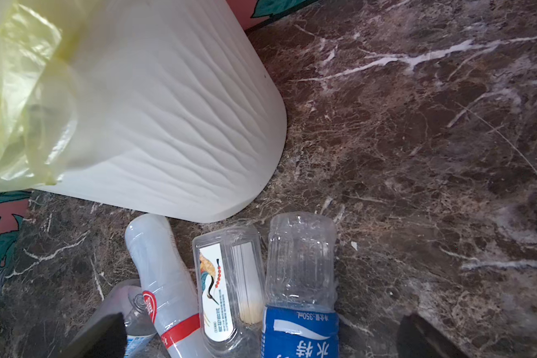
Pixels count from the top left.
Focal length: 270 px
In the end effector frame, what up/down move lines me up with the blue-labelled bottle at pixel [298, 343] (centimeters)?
down 11.0
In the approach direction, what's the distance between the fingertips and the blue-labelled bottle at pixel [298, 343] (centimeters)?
6.7
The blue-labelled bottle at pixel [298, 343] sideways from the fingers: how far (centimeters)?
right 2.8
